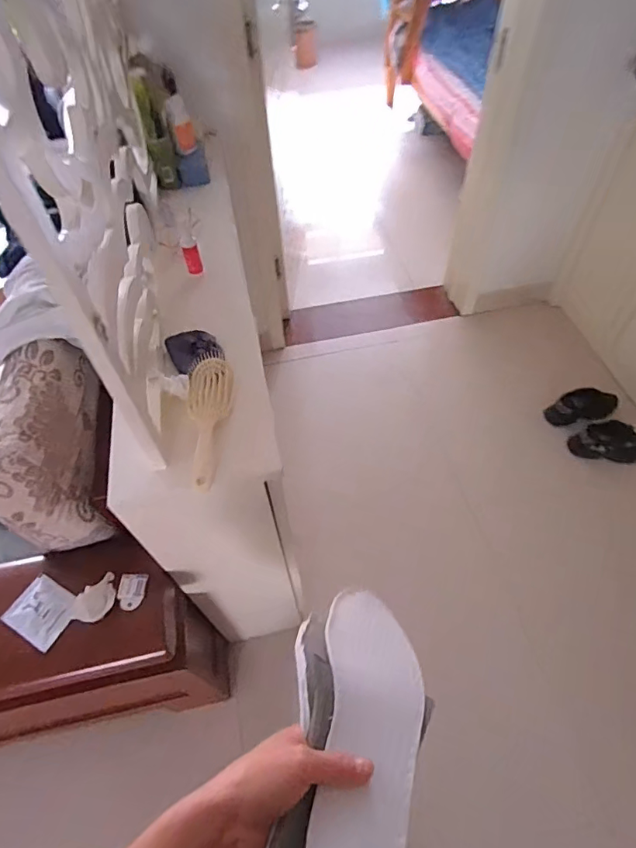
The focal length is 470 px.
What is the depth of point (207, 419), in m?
0.69
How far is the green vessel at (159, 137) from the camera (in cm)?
106.6
